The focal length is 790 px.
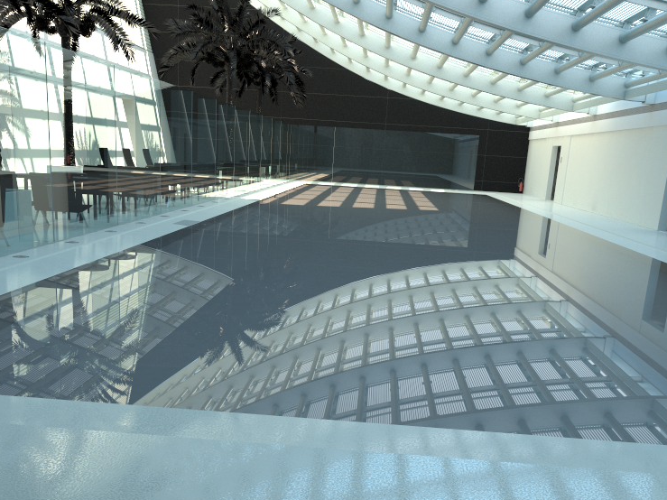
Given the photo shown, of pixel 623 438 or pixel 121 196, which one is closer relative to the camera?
pixel 623 438

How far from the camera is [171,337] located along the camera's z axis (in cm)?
634

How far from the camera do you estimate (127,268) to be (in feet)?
32.1

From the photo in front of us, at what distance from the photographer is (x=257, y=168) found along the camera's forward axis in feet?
99.6

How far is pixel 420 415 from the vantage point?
4.72 m

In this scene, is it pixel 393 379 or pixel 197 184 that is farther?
pixel 197 184

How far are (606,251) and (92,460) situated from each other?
43.9 feet

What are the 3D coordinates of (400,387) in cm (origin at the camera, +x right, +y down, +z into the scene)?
(46, 93, 530)

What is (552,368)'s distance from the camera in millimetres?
6066

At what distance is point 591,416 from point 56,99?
9.17 m

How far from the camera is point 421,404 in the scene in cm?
494

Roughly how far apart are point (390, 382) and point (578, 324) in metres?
3.24

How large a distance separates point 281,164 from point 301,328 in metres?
30.8

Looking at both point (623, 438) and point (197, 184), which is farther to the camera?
point (197, 184)

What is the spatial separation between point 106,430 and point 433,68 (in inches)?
1026

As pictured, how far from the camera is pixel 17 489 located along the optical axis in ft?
10.7

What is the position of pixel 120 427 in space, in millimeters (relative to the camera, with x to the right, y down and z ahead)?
(-1152, 946, 4146)

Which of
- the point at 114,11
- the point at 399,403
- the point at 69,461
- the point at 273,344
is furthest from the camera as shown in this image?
the point at 114,11

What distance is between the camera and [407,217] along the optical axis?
69.4 feet

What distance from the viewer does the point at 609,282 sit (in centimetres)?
1103

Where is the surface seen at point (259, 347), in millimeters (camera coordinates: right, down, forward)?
(-584, 766, 6179)

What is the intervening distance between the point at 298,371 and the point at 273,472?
1.97 m

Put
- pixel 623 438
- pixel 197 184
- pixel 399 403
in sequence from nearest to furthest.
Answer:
pixel 623 438 → pixel 399 403 → pixel 197 184
